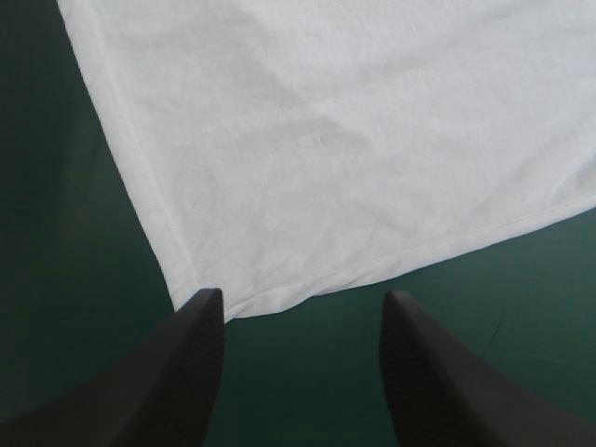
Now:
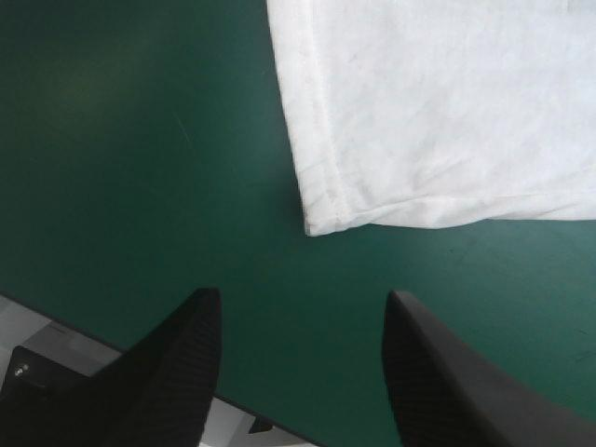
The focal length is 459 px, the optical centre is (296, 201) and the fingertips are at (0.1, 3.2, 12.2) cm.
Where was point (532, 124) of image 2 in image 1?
[324, 222]
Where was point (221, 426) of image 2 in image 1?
out of view
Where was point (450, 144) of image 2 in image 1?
[274, 249]
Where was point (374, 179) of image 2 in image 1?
[227, 286]
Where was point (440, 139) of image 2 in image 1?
[267, 246]
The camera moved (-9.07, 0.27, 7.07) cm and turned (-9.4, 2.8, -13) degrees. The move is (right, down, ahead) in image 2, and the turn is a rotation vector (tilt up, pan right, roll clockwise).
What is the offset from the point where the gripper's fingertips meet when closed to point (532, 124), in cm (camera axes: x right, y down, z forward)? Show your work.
Match in image 1: (324, 222)
Lens distortion: small
Without the rotation = (324, 222) rotated by (9.4, -2.8, 13) degrees = (305, 150)
Shift in x = 305 - 532 = -227 px
Pixels from centre = 305 - 296 = 9 px
Depth = (focal length * move right - pixels from centre * move ahead) / shift = (459 * (-9.07) - 9 * 7.07) / (-227) = (-4163.13 - 63.63) / (-227) = -4226.76 / (-227) = 18.6 cm
Right of the camera ≈ 9.4 cm
Down from the camera ≈ -3.1 cm
Offset = (right, down, depth) - fingertips = (9.4, -3.1, 18.6) - (0.1, 3.2, 12.2) = (9.3, -6.3, 6.4) cm
Would the fingertips close on that exact spot? no
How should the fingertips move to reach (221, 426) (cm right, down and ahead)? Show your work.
Match in image 1: out of view, so can't triangulate
Depth ≈ 22.9 cm
Right of the camera = (x - centre x) * depth / focal length = (221 - 296) * 22.9 / 459 = -3.7 cm
Down from the camera = (y - centre y) * depth / focal length = (426 - 201) * 22.9 / 459 = 11.2 cm
Offset = (right, down, depth) - fingertips = (-3.7, 11.2, 22.9) - (0.1, 3.2, 12.2) = (-3.8, 8.0, 10.7) cm
Would the fingertips close on that exact spot? no
